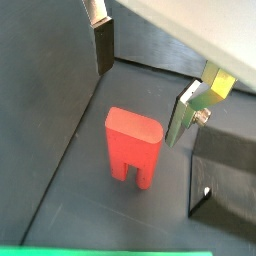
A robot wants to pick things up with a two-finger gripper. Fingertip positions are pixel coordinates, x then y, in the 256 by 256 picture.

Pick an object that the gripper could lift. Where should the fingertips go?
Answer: [[102, 128], [167, 160]]

